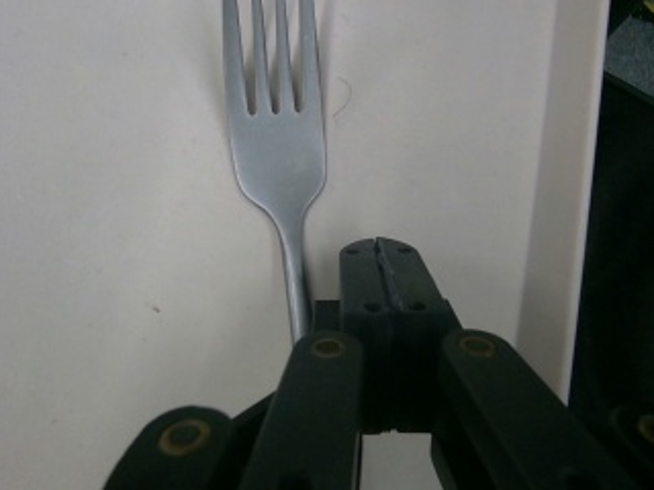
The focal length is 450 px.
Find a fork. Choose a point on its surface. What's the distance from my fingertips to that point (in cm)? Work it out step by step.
Where the fingertips would meet: at (377, 274), depth ~ 11.4 cm
Fork: at (276, 154), depth ~ 11.5 cm
Forward = object depth - fingertip depth = 11.5 - 11.4 = 0.1 cm
Right of the fingertips ~ -2.6 cm
Down from the fingertips ~ -3.1 cm
Distance = sqrt(forward**2 + right**2 + down**2) = sqrt(0.1**2 + (-2.6)**2 + (-3.1)**2) = 4.0 cm
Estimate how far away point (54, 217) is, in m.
0.104
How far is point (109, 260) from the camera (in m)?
0.106
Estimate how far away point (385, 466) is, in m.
0.104
